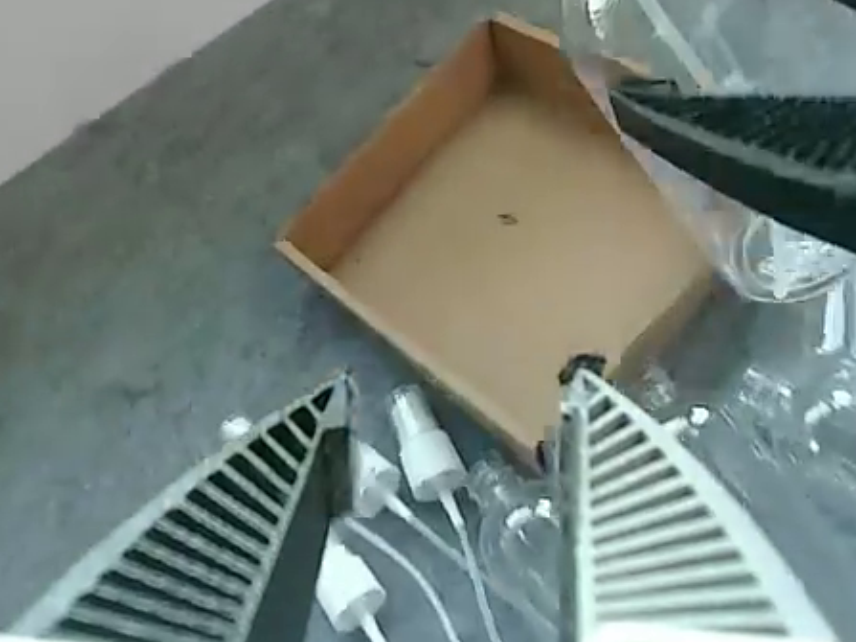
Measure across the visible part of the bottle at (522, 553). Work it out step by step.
True size ≈ 5.1 cm
Edge pixels: (507, 465), (531, 605)
Apparent size = √((531 − 507)² + (605 − 465)²) = 142 px
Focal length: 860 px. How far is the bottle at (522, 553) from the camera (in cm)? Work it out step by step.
Depth = focal length × true size / apparent size = 860 × 5.1 / 142 = 30.9 cm
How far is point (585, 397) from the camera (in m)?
0.119
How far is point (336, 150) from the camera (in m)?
0.459
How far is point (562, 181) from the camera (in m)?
0.402
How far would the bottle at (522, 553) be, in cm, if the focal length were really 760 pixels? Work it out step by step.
Depth = focal length × true size / apparent size = 760 × 5.1 / 142 = 27.3 cm
